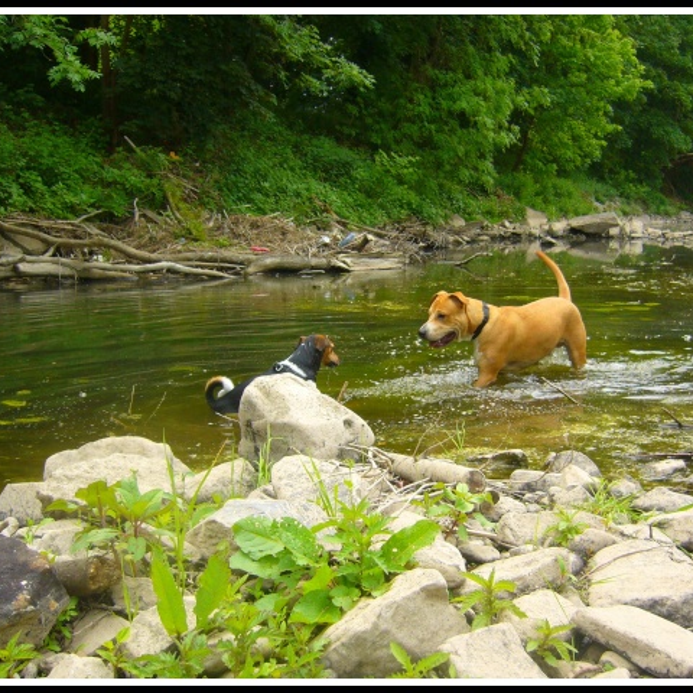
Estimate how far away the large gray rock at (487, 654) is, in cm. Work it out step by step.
Endpoints: (439, 648), (547, 677)
Real span ≈ 35.9 cm
Span in the image = sqrt((547 - 439)^2 + (677 - 648)^2) = 112 px
Focal length ≈ 780 px
Depth = focal length * real span / span in the image = 780 * 35.9 / 112 = 250.0 cm
